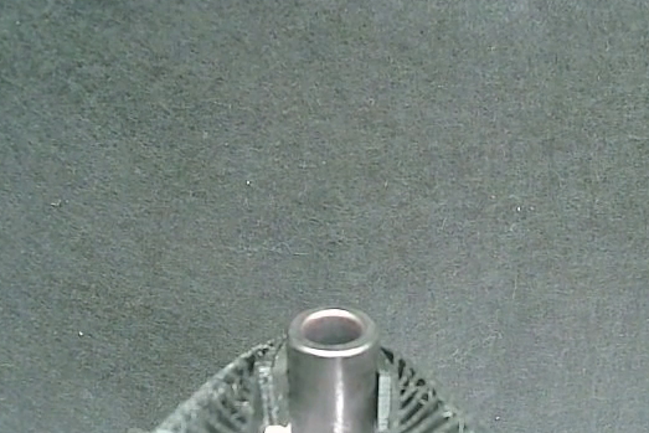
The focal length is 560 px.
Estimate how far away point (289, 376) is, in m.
0.12
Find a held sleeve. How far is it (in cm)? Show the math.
Position in the image: (333, 410)
Endpoints: (289, 400), (377, 395)
Size in pixels = √((377 − 289)² + (400 − 395)²) = 88 px
Physical size ≈ 1.9 cm
Depth = focal length × physical size / size in pixels = 560 × 1.9 / 88 = 12.1 cm
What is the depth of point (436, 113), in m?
0.22
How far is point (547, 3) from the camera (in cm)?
21.3
